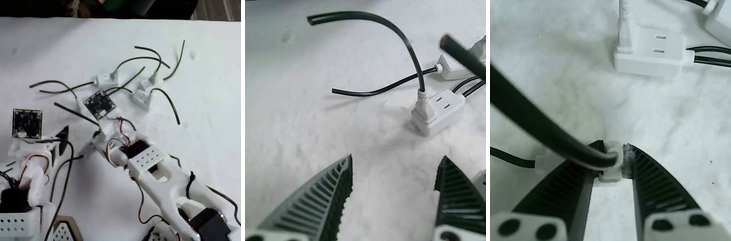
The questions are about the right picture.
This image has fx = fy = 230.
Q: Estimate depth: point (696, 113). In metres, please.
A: Approx. 0.167 metres.
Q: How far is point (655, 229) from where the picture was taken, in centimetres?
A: Approx. 7.2 centimetres.
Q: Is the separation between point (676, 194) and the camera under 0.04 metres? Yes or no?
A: No.
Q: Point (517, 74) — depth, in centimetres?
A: Approx. 17.4 centimetres.
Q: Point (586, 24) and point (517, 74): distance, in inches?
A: Approx. 2.6 inches.
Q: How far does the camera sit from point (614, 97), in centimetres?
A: Approx. 17.0 centimetres.
